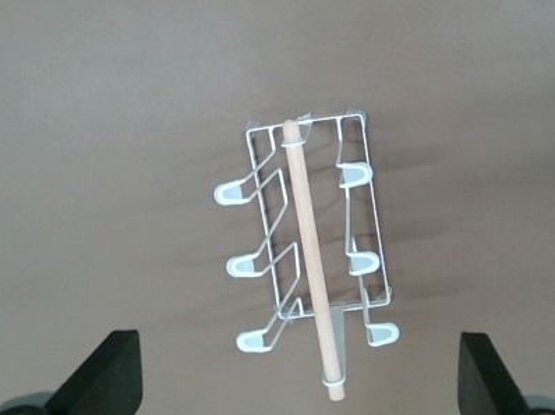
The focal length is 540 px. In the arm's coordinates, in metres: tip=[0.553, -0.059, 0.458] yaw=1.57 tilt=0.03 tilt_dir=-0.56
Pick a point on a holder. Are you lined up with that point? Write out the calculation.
Holder: at (363, 263)
Spot straight below the gripper: (331, 169)
Offset right in the picture ≈ 0.030 m
Offset up in the picture ≈ -0.063 m
Picture right, in the arm's axes = (cos(yaw), sin(yaw)) = (cos(1.57), sin(1.57)) = (0.001, 1.000)
Picture up, in the arm's axes = (-sin(yaw), cos(yaw)) = (-1.000, 0.001)
Move = offset right × picture right + offset up × picture up = 0.030 × (0.001, 1.000) + (-0.063) × (-1.000, 0.001) = (0.063, 0.030) m
New position = tip + move = (0.553, -0.059) + (0.063, 0.030) = (0.616, -0.029) m
Distance to move = √(0.063² + 0.030²) = 0.070 m
Lined up (within 0.02 m)? 0.070 ≥ 0.02, so no
